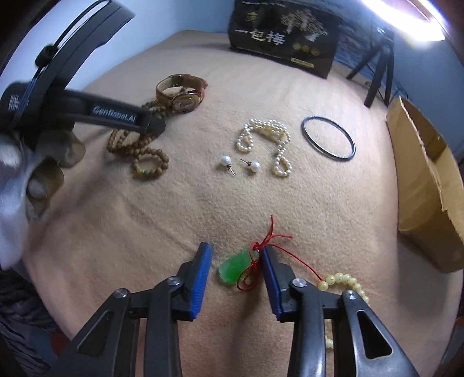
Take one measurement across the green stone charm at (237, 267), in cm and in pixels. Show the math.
Real size ≈ 2.5 cm
Edges: (220, 279), (251, 259)
Size in the image = √((251 − 220)² + (279 − 259)²) = 37 px
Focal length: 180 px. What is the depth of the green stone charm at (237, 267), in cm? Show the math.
Distance = focal length × real size / size in the image = 180 × 2.5 / 37 = 12.2 cm
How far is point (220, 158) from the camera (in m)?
0.153
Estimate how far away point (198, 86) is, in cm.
18.5
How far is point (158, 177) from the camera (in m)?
0.144
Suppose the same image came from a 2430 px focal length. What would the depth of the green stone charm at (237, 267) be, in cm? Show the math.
Distance = focal length × real size / size in the image = 2430 × 2.5 / 37 = 164.2 cm
